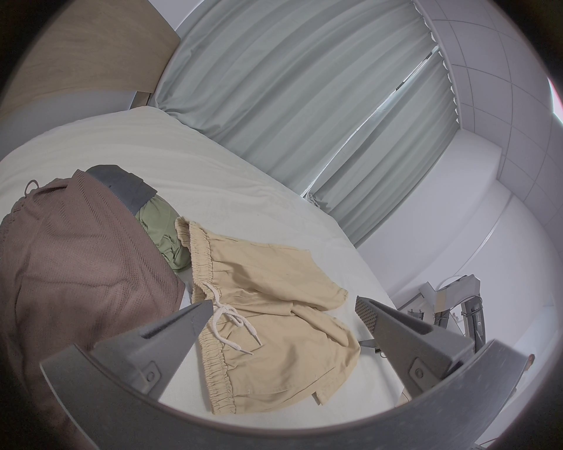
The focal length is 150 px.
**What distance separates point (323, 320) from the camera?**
312 millimetres.

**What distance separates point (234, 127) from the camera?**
924 millimetres.

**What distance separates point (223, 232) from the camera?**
355 millimetres.

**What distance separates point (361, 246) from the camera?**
2128 millimetres.

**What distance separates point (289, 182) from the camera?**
1317 millimetres.

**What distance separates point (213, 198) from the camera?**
429 millimetres.

